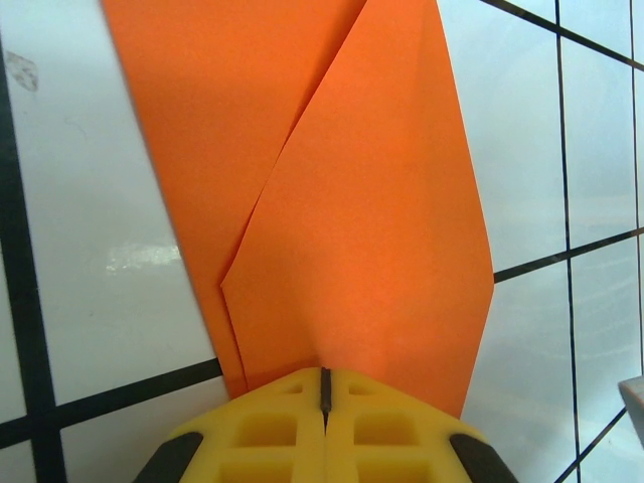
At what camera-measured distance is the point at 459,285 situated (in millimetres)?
130

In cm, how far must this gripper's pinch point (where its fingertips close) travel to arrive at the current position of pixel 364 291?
2.7

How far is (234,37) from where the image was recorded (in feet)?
0.27

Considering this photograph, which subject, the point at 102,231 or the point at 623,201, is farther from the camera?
the point at 623,201

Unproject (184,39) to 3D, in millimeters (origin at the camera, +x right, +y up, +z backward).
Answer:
(-26, 40, -77)

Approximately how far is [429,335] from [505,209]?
2.40 inches

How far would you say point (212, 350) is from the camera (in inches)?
3.19

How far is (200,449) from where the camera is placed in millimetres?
60

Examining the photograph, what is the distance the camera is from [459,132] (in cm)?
13.0

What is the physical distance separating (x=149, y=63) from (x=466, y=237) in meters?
0.10

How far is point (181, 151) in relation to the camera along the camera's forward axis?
77 mm

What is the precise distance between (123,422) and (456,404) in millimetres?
102

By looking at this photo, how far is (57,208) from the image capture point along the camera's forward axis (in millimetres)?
65

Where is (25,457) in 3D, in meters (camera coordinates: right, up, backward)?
(-0.047, -0.034, -0.063)

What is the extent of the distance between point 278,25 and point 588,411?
0.22 meters

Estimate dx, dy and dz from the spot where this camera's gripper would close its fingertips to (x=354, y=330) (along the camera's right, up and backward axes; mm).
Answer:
(8, 12, -9)

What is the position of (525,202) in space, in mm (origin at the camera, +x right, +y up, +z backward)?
(82, 16, -158)

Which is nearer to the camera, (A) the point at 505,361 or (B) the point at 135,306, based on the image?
(B) the point at 135,306

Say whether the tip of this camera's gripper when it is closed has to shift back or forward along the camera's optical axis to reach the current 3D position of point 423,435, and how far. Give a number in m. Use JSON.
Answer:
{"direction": "back", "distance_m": 0.030}

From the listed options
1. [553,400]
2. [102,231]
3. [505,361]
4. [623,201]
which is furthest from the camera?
[623,201]

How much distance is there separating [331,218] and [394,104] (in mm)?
40

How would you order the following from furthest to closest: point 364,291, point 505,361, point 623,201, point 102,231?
point 623,201
point 505,361
point 364,291
point 102,231

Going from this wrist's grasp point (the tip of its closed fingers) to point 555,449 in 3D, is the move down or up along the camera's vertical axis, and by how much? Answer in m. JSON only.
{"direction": "down", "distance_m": 0.058}

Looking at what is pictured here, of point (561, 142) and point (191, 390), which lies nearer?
point (191, 390)

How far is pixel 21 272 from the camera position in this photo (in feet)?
0.20

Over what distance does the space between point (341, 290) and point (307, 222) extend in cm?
2.0

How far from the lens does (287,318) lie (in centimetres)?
9.1
